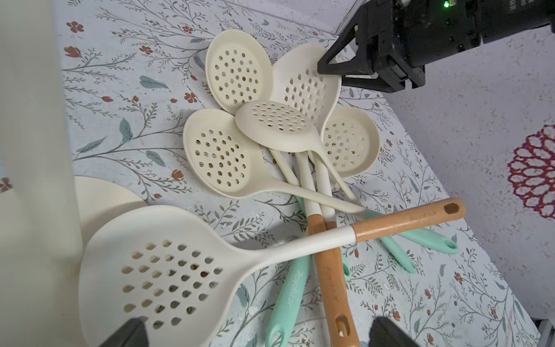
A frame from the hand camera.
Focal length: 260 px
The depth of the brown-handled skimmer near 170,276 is 20.2 centimeters.
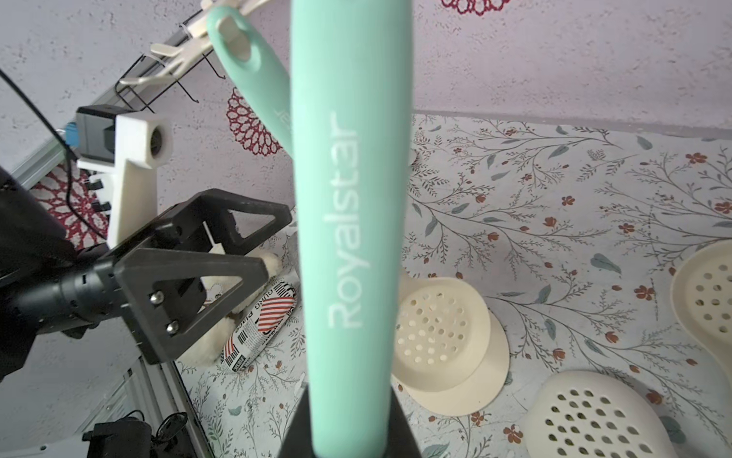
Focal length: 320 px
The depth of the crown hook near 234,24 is 11.5 centimeters.
